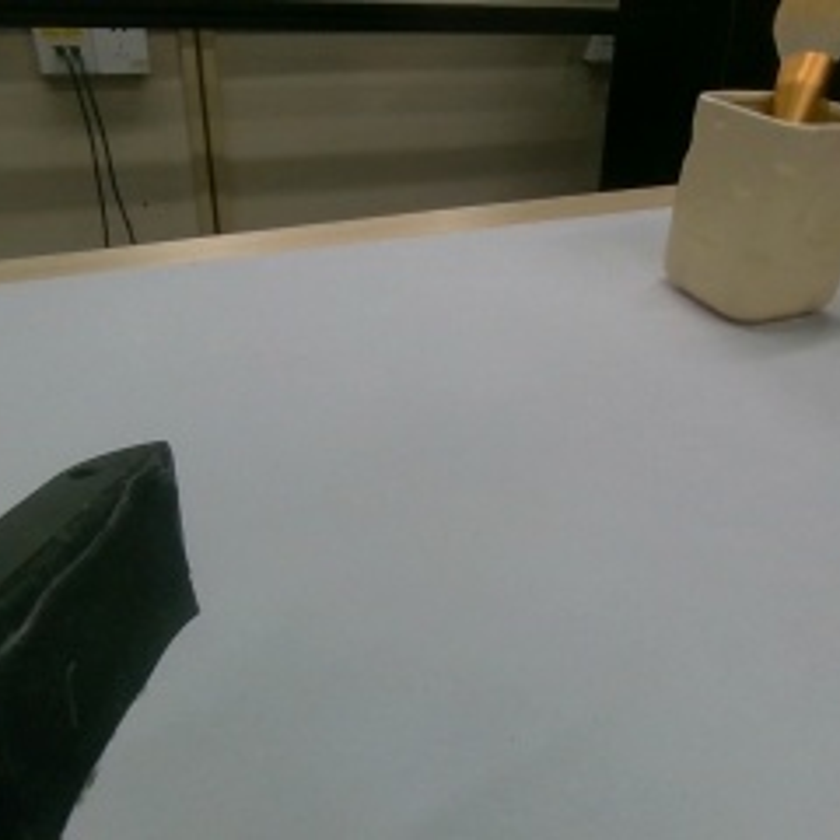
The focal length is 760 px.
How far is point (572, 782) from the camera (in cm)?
19.1
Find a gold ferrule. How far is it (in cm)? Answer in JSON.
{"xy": [803, 75], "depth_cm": 40.0}
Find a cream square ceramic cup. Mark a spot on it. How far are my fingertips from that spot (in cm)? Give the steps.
Where the fingertips would meet: at (527, 471), depth: about 11.4 cm
Cream square ceramic cup: at (778, 176), depth: about 37.5 cm
Forward = object depth - fingertip depth = 37.5 - 11.4 = 26.1 cm
Right of the fingertips: about 14.7 cm
Down from the fingertips: about -12.8 cm
Straight-line distance = sqrt(forward^2 + right^2 + down^2) = sqrt(26.1^2 + 14.7^2 + (-12.8)^2) = 32.6 cm
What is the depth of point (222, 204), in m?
1.51
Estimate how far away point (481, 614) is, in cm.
23.5
